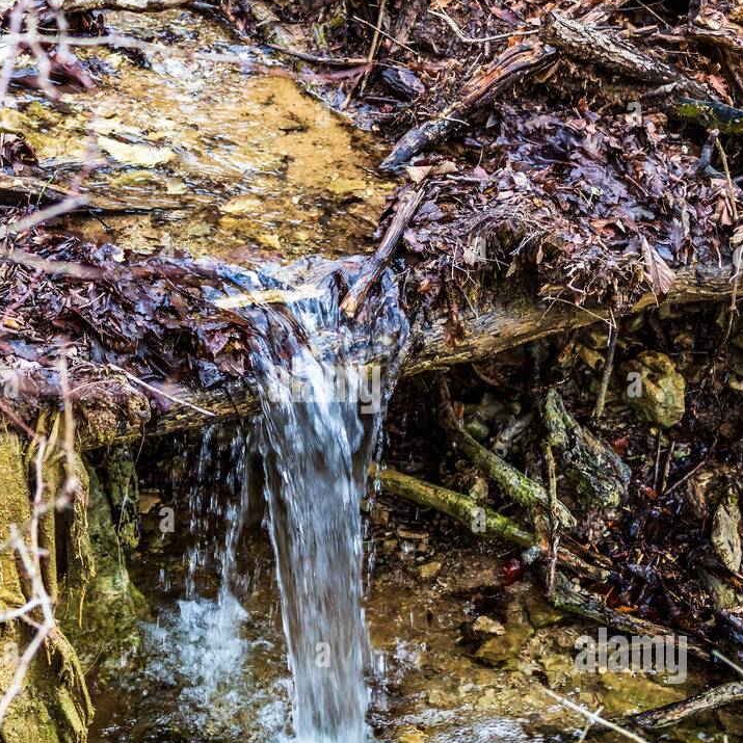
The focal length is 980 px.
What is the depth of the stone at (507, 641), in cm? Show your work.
Endpoints: (480, 662), (531, 625)
True size ≈ 34.8 cm
Size in the image = √((531 - 480)² + (662 - 625)²) = 63 px
Distance from the camera = focal length × true size / size in the image = 980 × 34.8 / 63 = 541.3 cm
